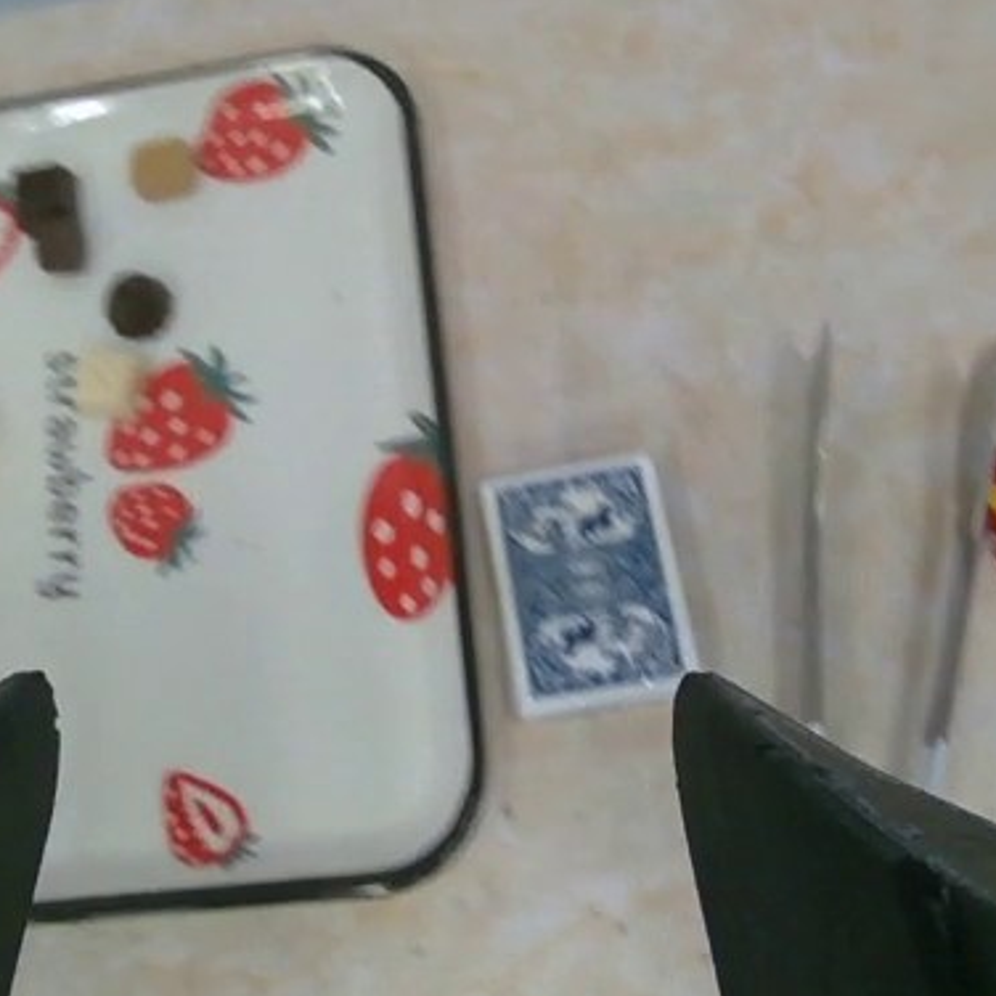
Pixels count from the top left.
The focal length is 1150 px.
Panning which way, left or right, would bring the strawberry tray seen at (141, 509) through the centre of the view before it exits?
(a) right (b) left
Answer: b
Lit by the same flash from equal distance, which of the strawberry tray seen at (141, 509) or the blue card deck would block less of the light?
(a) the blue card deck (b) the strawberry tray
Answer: a
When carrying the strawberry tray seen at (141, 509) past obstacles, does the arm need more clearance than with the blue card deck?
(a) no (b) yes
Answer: b
